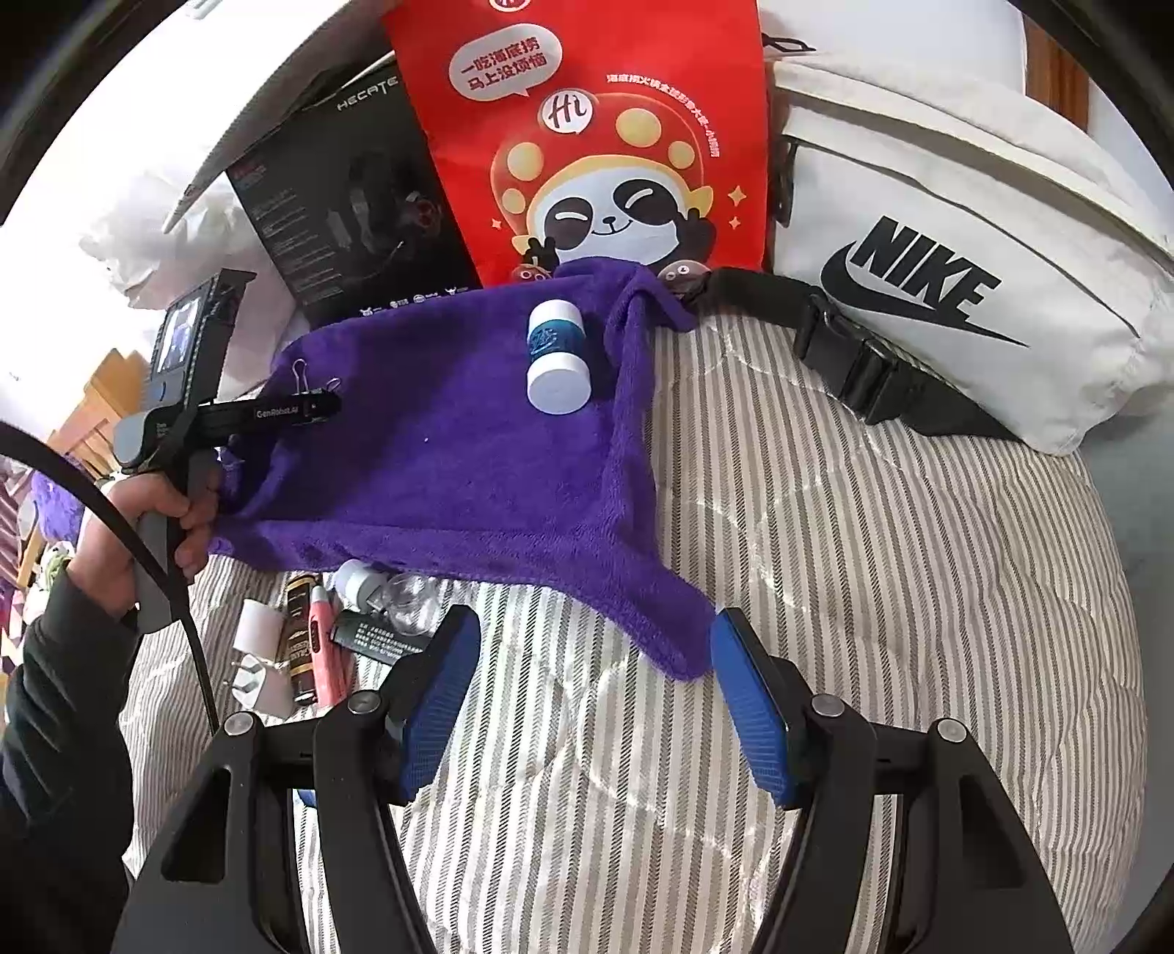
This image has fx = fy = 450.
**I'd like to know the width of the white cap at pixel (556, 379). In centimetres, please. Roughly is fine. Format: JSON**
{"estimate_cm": 3}

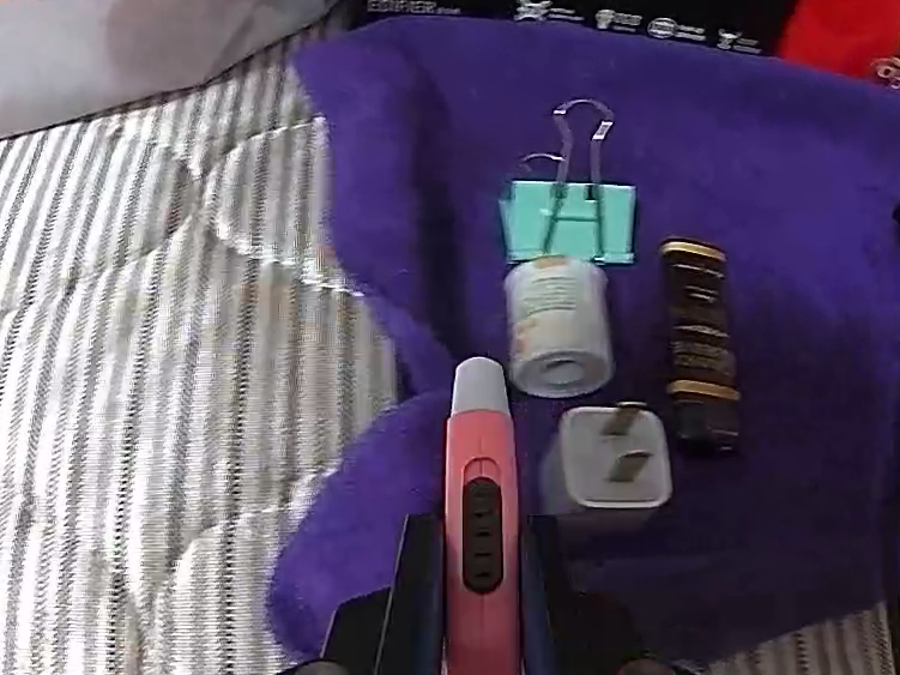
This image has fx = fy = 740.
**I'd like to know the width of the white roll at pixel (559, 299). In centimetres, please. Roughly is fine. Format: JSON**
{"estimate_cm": 3}

